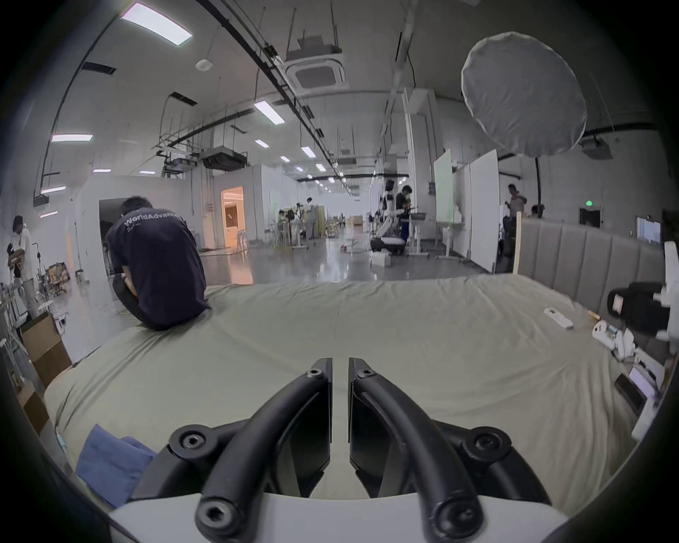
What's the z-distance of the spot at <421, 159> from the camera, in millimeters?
Its depth is about 5024 millimeters.
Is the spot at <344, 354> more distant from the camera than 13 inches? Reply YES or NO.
YES.
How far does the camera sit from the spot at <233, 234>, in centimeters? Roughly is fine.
Roughly 676 centimeters from the viewpoint.
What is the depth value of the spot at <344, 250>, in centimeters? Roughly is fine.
The camera is 487 centimeters from the spot at <344, 250>.
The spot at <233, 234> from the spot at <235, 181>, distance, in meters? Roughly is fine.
The distance is about 2.00 meters.
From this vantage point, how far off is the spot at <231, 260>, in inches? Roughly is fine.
It's roughly 188 inches from the lens.
